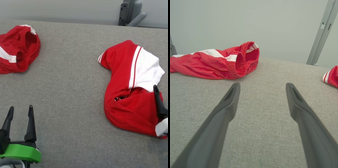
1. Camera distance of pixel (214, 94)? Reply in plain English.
The distance between the lens and pixel (214, 94) is 25.6 cm.
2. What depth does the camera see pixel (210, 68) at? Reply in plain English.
The distance between the lens and pixel (210, 68) is 29.7 cm.
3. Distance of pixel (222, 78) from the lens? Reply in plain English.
The camera sees pixel (222, 78) at a depth of 29.9 cm.
